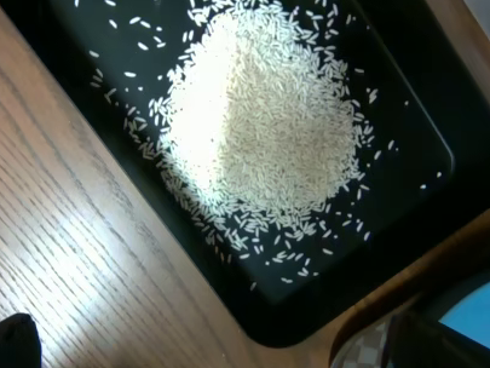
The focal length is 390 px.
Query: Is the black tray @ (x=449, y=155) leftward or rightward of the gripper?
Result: right
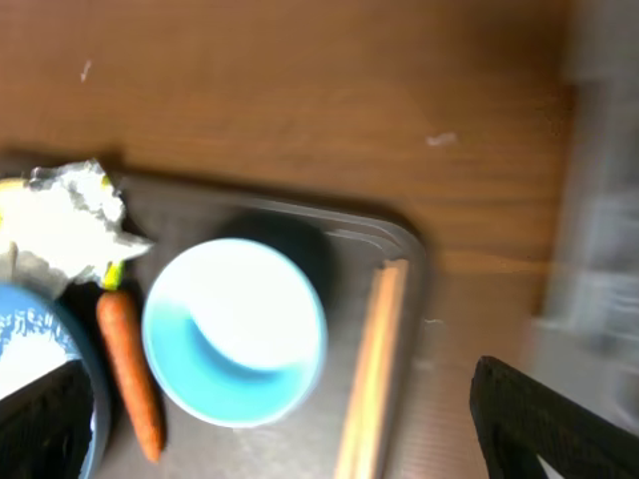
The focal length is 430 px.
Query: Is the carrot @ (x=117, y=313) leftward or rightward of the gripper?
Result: left
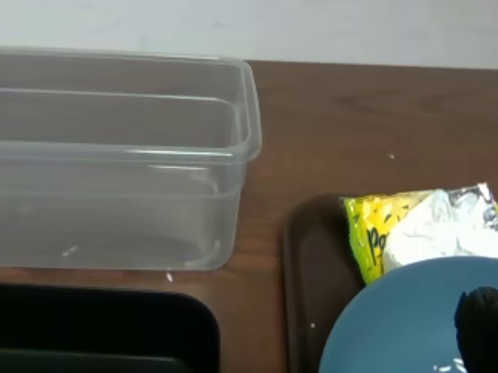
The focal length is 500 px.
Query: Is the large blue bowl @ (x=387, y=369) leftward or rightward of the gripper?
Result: right
